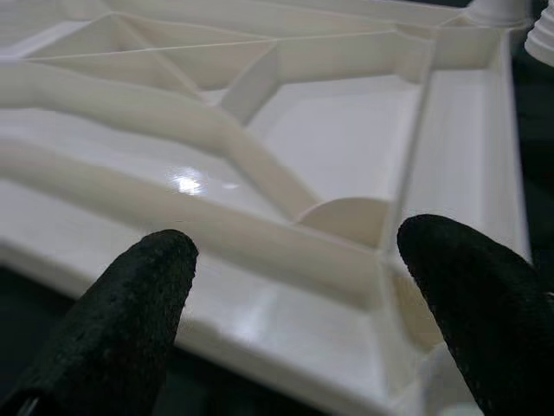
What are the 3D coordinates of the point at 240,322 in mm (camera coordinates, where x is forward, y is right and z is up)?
(128, -15, -43)

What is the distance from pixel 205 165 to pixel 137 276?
0.416ft

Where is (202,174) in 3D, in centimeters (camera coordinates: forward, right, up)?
(18.6, -4.1, 1.6)

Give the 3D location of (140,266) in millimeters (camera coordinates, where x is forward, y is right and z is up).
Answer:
(73, -29, -13)

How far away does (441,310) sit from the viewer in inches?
3.15

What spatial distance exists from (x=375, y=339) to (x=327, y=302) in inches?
0.84

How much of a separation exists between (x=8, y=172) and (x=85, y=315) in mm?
170

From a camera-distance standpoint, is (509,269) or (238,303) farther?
(238,303)

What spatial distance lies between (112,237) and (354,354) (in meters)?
0.112

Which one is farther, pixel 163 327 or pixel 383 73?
pixel 383 73

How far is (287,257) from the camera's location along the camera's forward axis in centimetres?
14.3

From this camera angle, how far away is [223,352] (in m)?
0.127

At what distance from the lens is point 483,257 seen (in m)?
0.071

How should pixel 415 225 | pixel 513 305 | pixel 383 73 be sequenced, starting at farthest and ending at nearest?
pixel 383 73, pixel 415 225, pixel 513 305

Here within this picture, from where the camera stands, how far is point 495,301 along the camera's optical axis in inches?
2.58

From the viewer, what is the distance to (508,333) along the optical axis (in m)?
0.062

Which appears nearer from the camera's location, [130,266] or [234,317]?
[130,266]

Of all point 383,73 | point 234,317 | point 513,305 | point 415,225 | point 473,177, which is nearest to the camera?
point 513,305

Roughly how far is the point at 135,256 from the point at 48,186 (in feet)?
0.440

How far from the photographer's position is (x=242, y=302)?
135 millimetres

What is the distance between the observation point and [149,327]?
0.068 meters

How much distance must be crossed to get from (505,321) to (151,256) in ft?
0.234

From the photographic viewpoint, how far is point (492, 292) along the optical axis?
67 mm
